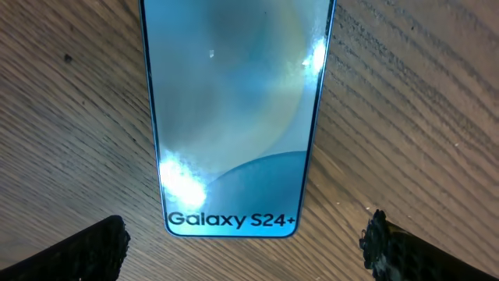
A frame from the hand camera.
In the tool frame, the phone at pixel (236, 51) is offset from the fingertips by 0.00 meters to the left, 0.06 meters up and 0.04 meters forward.
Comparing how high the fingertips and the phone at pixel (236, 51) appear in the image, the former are lower.
